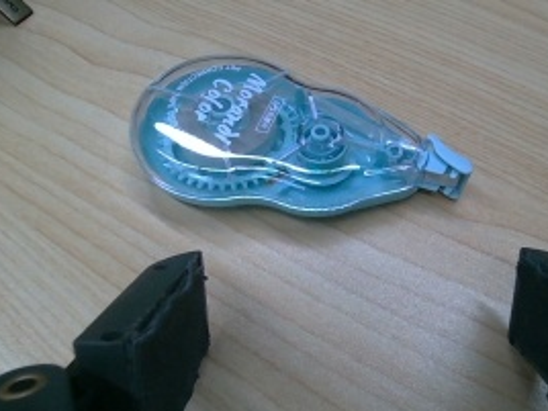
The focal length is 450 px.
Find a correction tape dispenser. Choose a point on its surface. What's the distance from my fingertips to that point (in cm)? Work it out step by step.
Where the fingertips would meet: pixel (355, 271), depth ≈ 11.2 cm
Correction tape dispenser: pixel (250, 138), depth ≈ 11.8 cm
Ahead = object depth − fingertip depth = 11.8 − 11.2 = 0.6 cm
Right of the fingertips ≈ -2.7 cm
Down from the fingertips ≈ -3.5 cm
Straight-line distance = √(ahead² + right² + down²) = √(0.6² + (-2.7)² + (-3.5)²) = 4.5 cm
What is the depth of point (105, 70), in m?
0.153
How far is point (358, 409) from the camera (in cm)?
9.7
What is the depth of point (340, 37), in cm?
16.2
